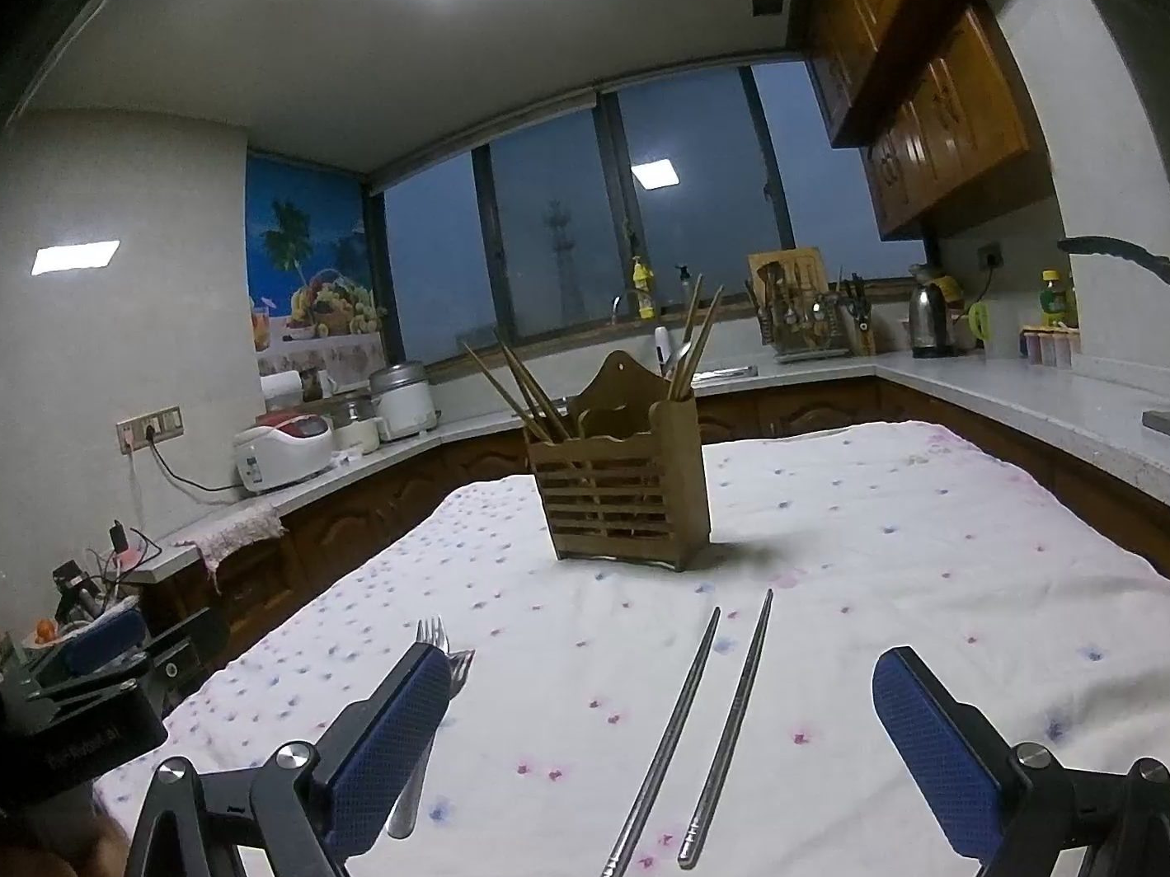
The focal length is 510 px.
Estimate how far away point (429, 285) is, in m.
2.229
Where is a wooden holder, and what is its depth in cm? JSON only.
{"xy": [622, 490], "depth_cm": 42.8}
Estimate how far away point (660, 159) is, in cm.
190.2
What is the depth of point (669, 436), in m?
0.406
